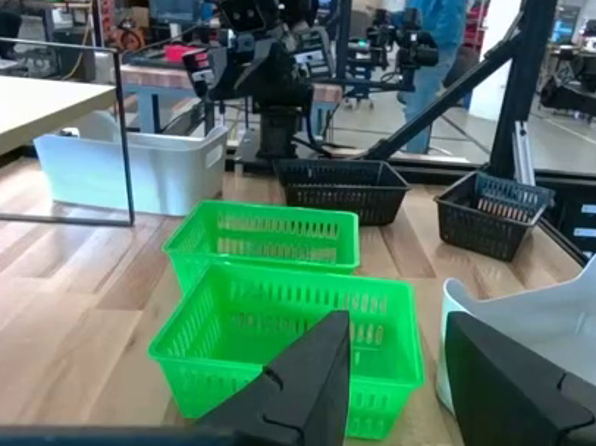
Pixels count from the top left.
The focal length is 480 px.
Measure the sideways offset of the green basket seen at (250, 307) from the jaws.
(A) 10 cm right
(B) 10 cm left

(B) 10 cm left

